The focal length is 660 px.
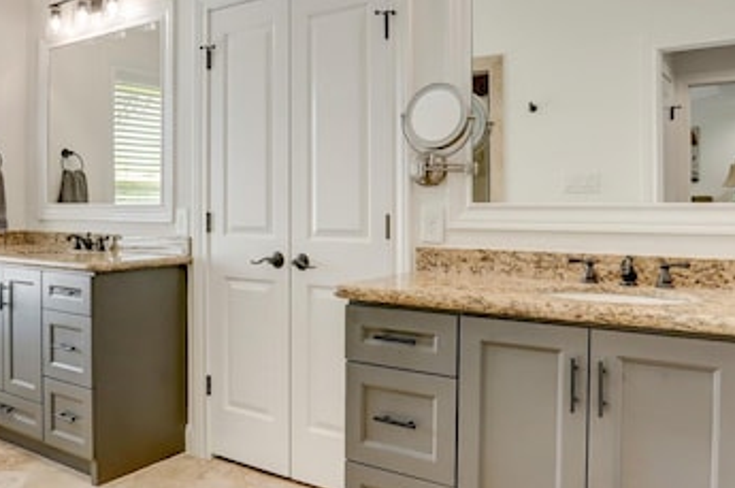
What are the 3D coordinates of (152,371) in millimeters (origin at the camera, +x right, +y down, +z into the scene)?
(-994, 586, 2954)

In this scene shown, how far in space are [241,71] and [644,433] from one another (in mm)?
2161

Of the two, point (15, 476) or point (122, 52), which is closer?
point (15, 476)

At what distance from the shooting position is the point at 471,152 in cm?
247

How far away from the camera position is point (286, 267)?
2.87m

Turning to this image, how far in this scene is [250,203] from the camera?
2957mm

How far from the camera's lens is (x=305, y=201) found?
282cm

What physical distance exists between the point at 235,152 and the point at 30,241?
5.44 feet

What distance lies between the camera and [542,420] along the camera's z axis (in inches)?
69.6

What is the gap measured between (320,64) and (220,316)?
1231 mm

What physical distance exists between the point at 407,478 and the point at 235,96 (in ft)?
6.05

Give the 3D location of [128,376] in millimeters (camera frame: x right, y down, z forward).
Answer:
(-1062, 585, 2836)

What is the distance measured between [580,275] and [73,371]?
206 centimetres

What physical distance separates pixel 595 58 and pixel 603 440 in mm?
1252

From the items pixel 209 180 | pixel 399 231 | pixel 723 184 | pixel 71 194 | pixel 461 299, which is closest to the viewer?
pixel 461 299

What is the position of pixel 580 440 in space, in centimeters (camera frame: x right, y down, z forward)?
(51, 48, 172)

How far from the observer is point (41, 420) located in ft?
9.41

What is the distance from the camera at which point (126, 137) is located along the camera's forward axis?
3.35 m

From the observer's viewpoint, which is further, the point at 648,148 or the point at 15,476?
the point at 15,476

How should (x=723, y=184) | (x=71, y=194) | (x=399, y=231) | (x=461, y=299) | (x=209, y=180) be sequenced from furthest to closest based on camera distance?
(x=71, y=194) > (x=209, y=180) > (x=399, y=231) > (x=723, y=184) > (x=461, y=299)

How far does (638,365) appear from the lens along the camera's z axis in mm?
1660

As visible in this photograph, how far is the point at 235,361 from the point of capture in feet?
9.94

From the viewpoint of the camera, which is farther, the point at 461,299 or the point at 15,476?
the point at 15,476
